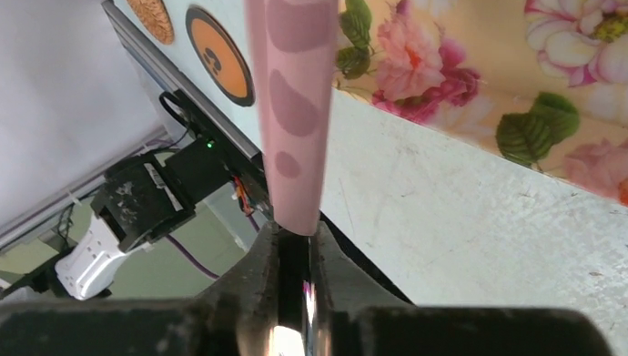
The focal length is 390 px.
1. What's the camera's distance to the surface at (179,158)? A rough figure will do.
Estimated at 43 cm.
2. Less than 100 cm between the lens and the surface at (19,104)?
yes
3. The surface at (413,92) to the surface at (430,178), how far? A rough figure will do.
Somewhere around 5 cm.
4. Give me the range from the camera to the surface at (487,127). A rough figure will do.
Looks like 12 cm.
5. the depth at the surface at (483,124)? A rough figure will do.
Looks like 12 cm.
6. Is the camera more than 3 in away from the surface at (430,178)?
yes
